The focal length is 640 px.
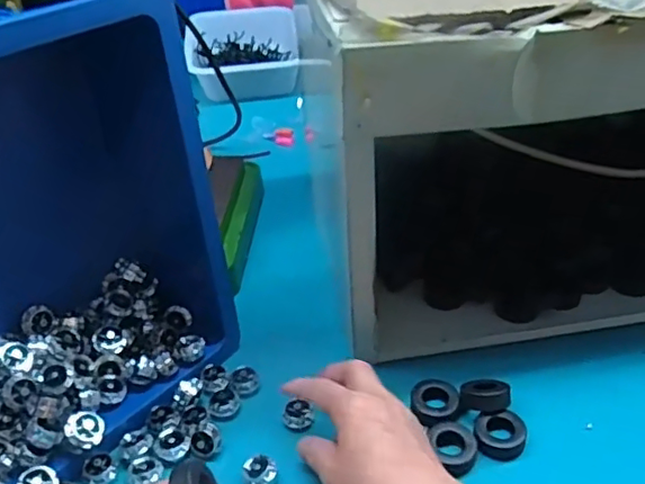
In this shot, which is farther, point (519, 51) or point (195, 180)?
point (195, 180)

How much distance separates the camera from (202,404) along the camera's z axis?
1.677 feet

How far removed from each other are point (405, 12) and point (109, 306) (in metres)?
0.335

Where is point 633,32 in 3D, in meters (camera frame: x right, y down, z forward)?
(0.209, -0.141, 0.432)

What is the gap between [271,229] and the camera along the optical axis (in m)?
0.759

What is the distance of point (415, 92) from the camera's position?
16.62 inches

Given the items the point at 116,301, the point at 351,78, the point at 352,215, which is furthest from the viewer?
the point at 116,301

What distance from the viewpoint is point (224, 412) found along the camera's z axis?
51.0 centimetres

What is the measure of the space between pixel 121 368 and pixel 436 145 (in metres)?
0.489

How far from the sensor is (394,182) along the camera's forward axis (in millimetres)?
852

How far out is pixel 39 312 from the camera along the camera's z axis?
1.684 ft

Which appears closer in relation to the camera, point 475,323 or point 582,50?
point 582,50

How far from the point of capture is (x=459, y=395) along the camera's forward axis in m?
0.508

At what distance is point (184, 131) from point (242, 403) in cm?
22.2

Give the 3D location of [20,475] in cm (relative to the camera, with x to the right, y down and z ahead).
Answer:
(-20.8, 16.1, 44.2)

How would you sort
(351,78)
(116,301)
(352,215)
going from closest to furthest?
(351,78)
(352,215)
(116,301)

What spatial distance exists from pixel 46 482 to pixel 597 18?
1.587 feet

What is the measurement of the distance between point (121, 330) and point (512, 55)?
0.376 meters

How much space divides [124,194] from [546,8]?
361 mm

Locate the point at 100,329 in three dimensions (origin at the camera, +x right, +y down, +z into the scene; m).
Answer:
(-0.185, 0.073, 0.533)

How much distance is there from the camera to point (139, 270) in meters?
0.571

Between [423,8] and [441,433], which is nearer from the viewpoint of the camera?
[423,8]

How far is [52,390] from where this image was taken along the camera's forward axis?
18.66 inches
